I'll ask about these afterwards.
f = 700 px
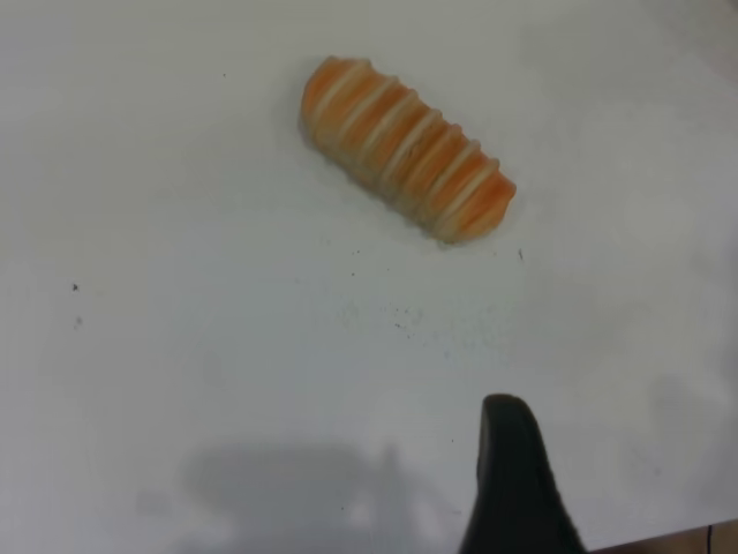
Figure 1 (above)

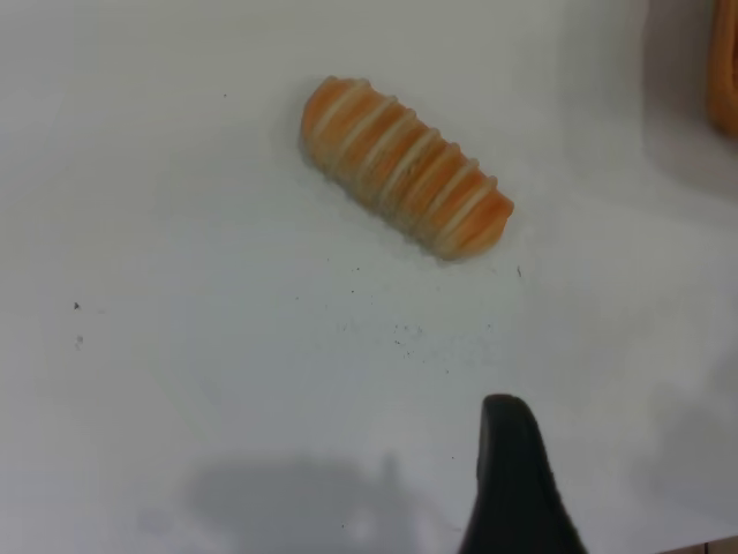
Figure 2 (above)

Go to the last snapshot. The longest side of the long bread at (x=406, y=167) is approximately 14.4 centimetres.
